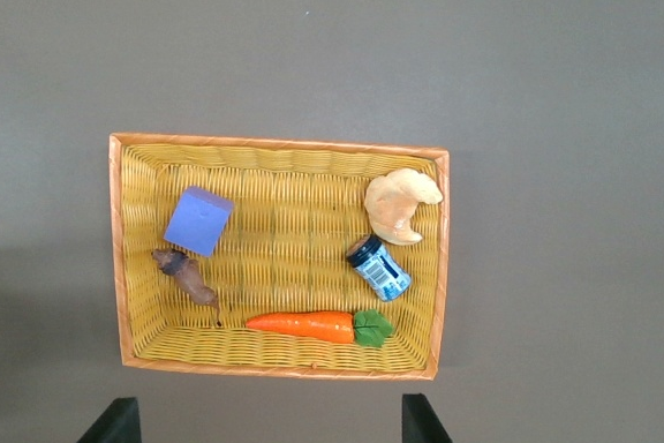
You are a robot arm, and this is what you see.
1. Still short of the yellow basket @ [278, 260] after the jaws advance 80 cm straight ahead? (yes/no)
no
